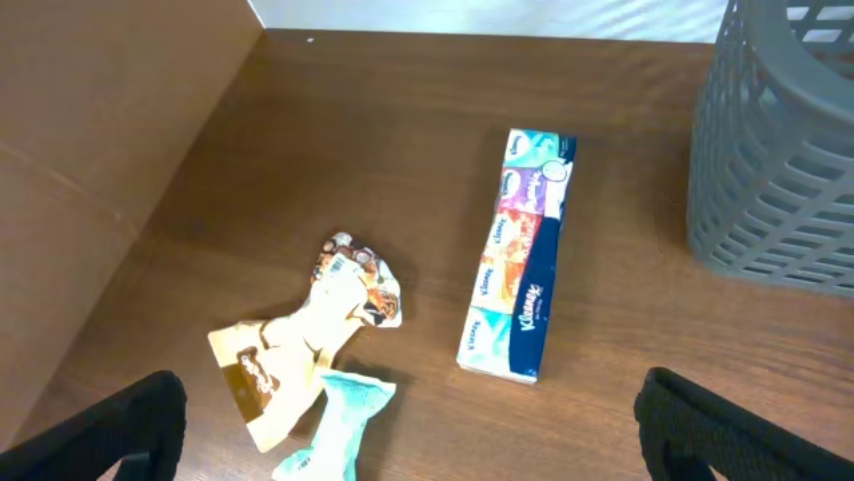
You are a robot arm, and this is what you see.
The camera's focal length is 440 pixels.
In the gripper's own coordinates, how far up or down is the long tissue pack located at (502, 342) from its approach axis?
Down 7.2 inches.

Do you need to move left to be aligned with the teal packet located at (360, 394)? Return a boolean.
True

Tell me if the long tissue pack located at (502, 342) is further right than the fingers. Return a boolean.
True

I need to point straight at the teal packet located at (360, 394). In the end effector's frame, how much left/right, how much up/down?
Left 2.6 inches, then down 10.0 inches.

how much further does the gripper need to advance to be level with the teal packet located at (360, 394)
9.8 inches.

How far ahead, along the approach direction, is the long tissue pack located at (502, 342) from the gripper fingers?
9.6 inches.

